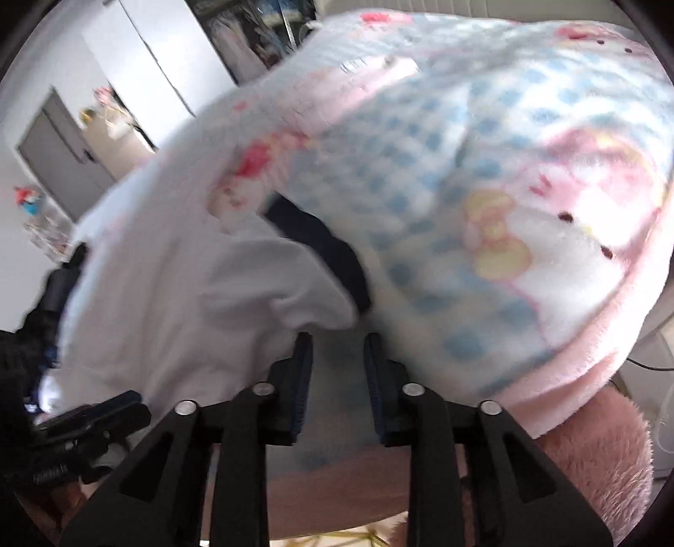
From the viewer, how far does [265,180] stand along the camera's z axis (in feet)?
0.871

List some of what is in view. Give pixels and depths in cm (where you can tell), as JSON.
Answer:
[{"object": "blanket", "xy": [484, 177], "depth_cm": 12.6}, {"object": "sleeve", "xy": [269, 286]}]

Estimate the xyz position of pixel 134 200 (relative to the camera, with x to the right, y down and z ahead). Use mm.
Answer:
(-593, -217, 570)

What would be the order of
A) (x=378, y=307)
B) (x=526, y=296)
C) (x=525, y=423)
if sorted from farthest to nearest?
(x=378, y=307) > (x=526, y=296) > (x=525, y=423)

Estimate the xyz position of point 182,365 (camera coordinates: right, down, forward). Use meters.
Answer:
(-0.101, 0.060, 0.143)

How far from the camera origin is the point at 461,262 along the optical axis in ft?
0.388

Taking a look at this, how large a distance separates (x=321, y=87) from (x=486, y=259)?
1.103 feet

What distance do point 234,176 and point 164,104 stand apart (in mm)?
1799

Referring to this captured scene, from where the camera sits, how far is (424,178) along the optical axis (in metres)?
0.158

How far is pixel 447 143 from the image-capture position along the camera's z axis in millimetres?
153

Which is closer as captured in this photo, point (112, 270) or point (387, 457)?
point (387, 457)

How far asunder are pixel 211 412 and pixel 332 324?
0.063 meters

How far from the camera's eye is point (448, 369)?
0.095m

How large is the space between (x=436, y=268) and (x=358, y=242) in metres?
0.049

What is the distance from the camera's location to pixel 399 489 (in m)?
0.074

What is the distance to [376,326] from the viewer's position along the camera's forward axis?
0.119 m

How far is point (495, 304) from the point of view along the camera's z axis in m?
0.098

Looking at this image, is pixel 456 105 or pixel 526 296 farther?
pixel 456 105
